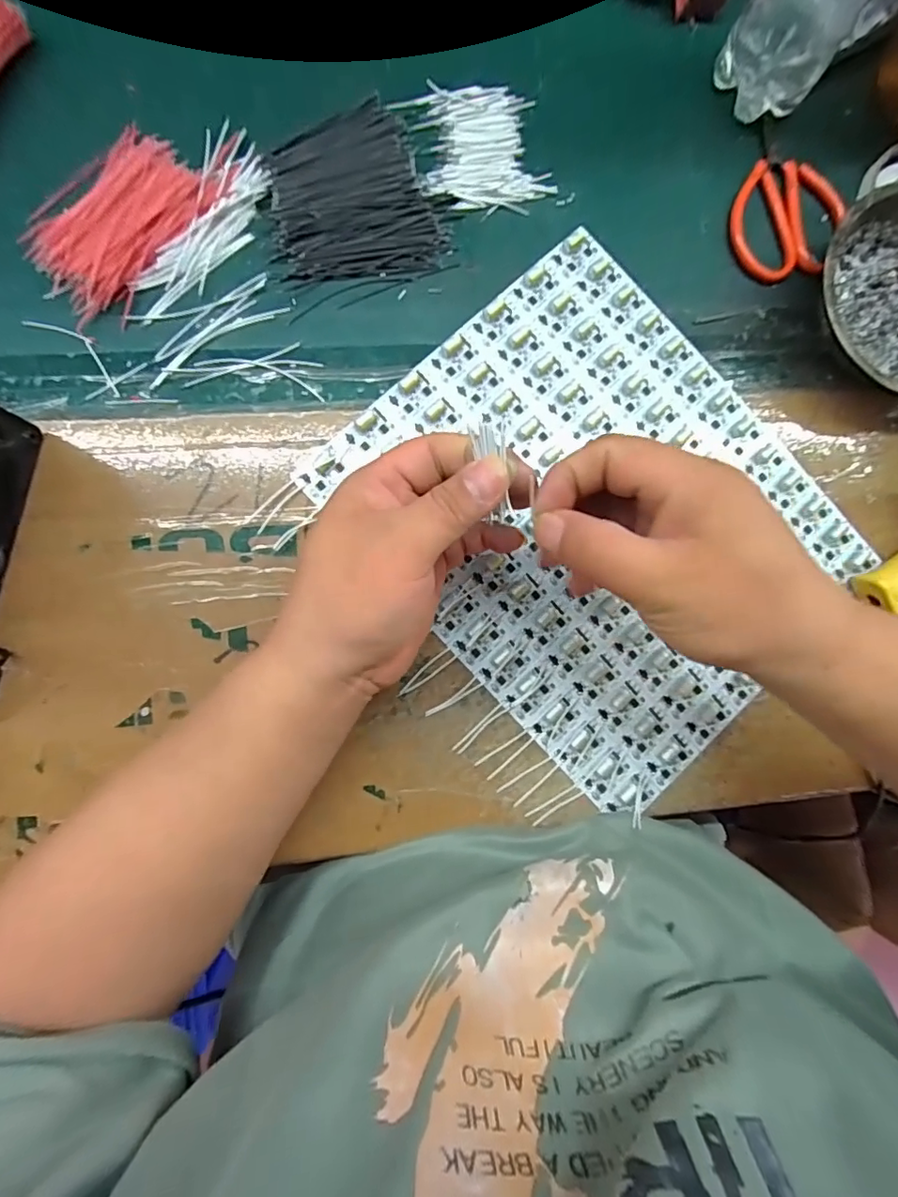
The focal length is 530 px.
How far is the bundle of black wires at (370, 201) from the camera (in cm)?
32.3
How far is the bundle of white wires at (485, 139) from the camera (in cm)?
33.5
